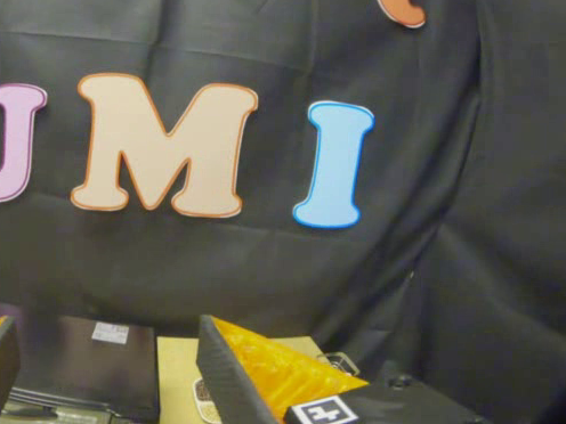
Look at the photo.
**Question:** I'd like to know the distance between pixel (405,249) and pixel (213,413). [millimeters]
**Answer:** 662 millimeters or so.

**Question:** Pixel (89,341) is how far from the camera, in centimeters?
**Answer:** I'd say 43.8 centimeters.

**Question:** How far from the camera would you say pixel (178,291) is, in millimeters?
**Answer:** The depth is 787 millimeters.

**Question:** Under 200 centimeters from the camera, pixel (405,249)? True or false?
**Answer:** true

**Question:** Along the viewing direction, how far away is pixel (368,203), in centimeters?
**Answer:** About 87.7 centimeters.

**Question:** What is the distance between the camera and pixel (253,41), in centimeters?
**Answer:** Estimated at 70.6 centimeters.

